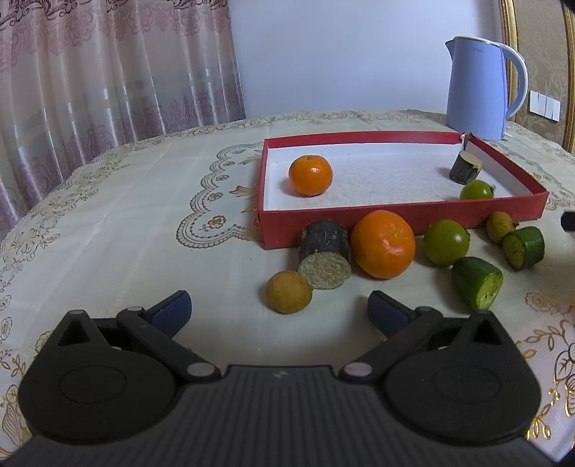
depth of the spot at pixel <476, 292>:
12.2 cm.
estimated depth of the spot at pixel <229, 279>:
18.3 cm.
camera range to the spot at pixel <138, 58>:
69.9 cm.
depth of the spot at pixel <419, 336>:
7.2 cm.
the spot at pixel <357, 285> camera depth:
16.6 cm.
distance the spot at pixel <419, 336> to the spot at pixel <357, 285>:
9.4 cm.
